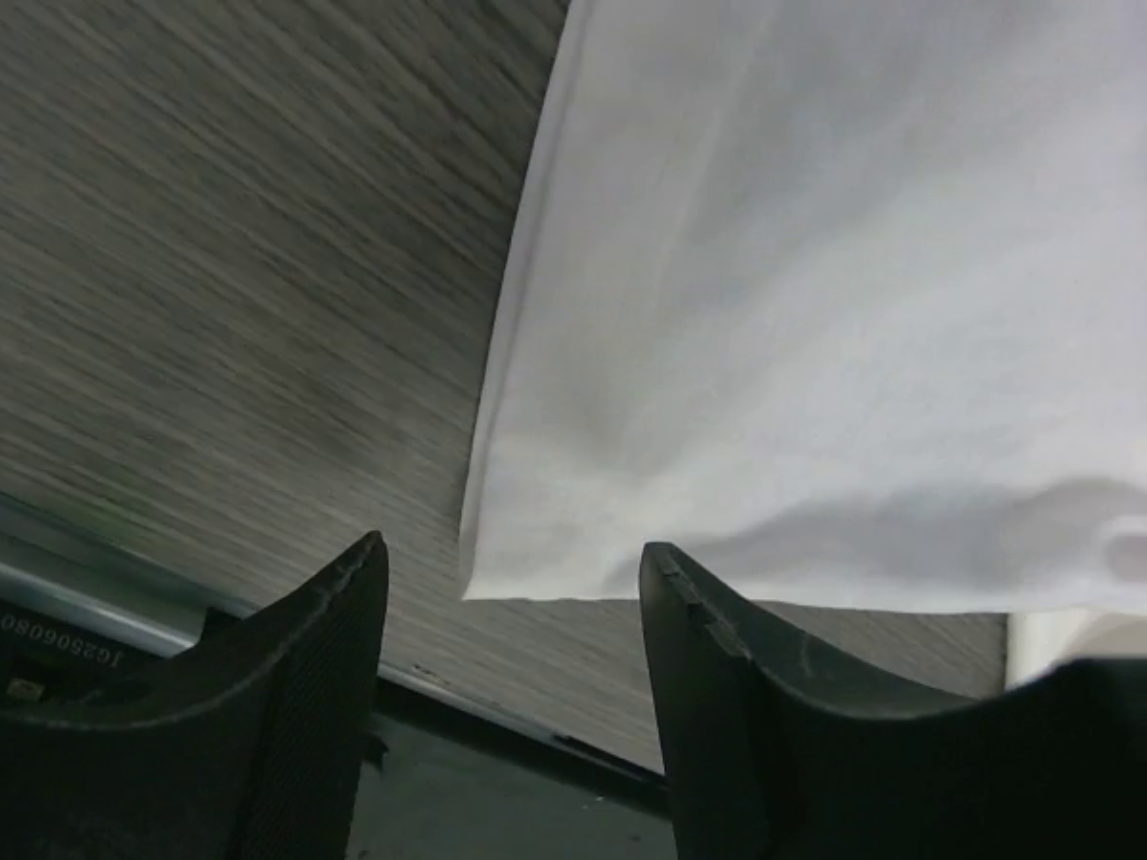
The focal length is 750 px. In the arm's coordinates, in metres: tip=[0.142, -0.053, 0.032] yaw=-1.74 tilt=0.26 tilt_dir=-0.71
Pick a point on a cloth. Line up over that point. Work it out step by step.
Cloth: pixel (822, 315)
Going straight down, the gripper lands at: (505, 481)
Offset right in the picture ~ 0.063 m
Offset up in the picture ~ 0.038 m
Picture right, in the arm's axes = (cos(yaw), sin(yaw)) = (cos(-1.74), sin(-1.74)) = (-0.168, -0.986)
Picture up, in the arm's axes = (-sin(yaw), cos(yaw)) = (0.986, -0.168)
Move = offset right * picture right + offset up * picture up = 0.063 * (-0.168, -0.986) + 0.038 * (0.986, -0.168) = (0.027, -0.069) m
Goal = tip + move = (0.142, -0.053) + (0.027, -0.069) = (0.169, -0.122) m
Distance to move = sqrt(0.027**2 + (-0.069)**2) = 0.074 m
Lined up already (within 0.02 m)? 0.074 >= 0.02, so no
